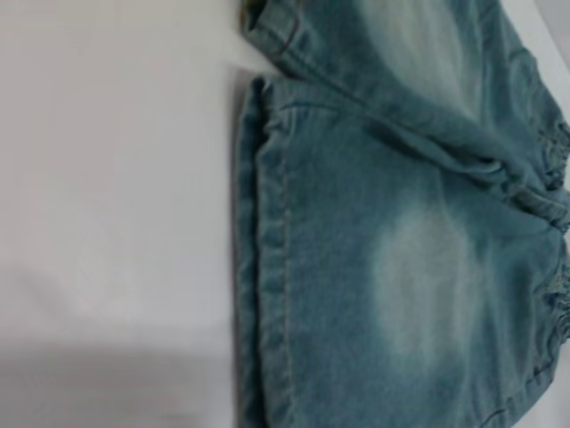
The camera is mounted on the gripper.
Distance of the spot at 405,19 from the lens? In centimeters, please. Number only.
33.1

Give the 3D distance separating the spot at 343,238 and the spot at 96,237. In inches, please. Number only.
5.0

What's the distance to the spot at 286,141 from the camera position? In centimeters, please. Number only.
22.4

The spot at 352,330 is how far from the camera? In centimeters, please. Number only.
25.9

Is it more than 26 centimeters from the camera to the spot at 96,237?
No

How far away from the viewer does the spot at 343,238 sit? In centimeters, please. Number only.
25.7

